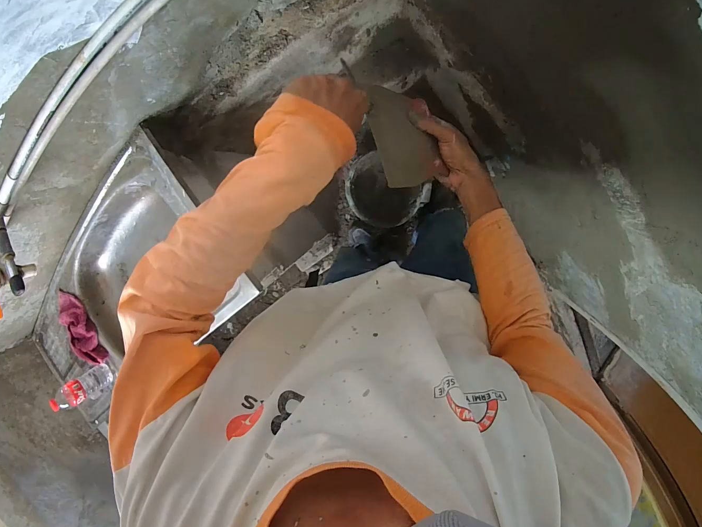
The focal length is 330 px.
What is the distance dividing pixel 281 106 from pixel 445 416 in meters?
0.292

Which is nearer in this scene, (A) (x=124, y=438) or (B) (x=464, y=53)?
(A) (x=124, y=438)

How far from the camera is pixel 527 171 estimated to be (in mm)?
819

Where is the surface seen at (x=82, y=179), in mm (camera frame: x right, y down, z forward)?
(-584, -199, 515)

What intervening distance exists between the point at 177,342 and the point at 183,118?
0.621 m

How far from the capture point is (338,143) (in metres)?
0.268

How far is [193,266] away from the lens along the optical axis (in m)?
0.269

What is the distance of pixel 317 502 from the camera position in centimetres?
16.3

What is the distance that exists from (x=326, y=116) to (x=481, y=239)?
29.7 centimetres

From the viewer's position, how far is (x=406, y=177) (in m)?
0.442

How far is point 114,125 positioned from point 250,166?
469 millimetres

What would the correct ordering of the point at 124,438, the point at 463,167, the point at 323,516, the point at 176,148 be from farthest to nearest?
the point at 176,148, the point at 463,167, the point at 124,438, the point at 323,516

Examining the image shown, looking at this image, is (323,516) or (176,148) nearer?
(323,516)

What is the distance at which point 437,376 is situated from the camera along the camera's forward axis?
24.9cm

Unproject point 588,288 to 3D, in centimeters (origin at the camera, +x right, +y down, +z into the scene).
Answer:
(70.3, 6.0, 76.5)

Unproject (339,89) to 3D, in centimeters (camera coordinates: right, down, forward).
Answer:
(-0.7, -17.0, 28.6)

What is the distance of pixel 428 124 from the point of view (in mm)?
457

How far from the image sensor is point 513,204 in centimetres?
113.4

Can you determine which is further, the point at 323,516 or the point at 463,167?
the point at 463,167

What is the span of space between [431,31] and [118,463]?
3.533 ft

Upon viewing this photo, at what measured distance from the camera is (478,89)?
768 mm

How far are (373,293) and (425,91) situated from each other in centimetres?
102.6

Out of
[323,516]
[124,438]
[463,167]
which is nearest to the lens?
[323,516]
